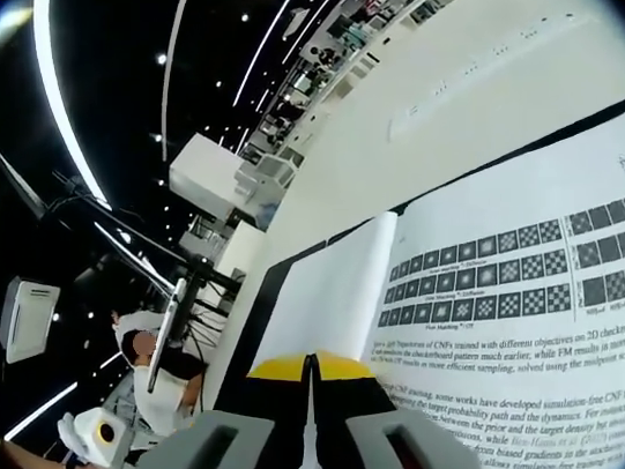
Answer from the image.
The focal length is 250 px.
[INFO] distance camera to the point at 284,364: 0.090 m
[INFO] distance camera to the point at 474,158: 0.119 m
[INFO] distance camera to the point at 513,254: 0.065 m
[INFO] distance camera to the point at 257,260: 0.543 m
[INFO] distance camera to the point at 402,79: 0.329 m
[INFO] distance camera to the point at 220,278: 0.631 m
